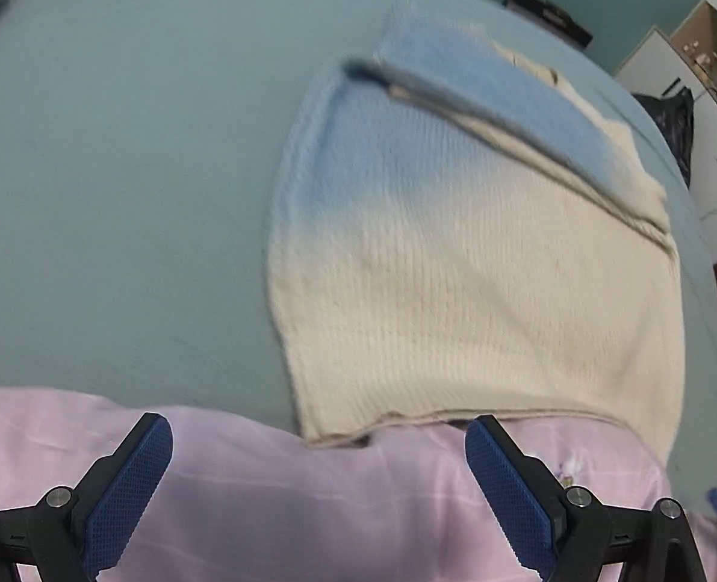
Between the sweater located at (465,278) and point (207,2), the one more in the foreground is the sweater located at (465,278).
The distance between the lens and the bed located at (85,194) is 24 centimeters.
The estimated depth of point (87,325) from the camera is 20 centimeters.
The straight-line distance between the bed located at (85,194) and the sweater located at (465,278) is 32 centimeters.
Point (200,257) sits 25 centimeters from the camera.
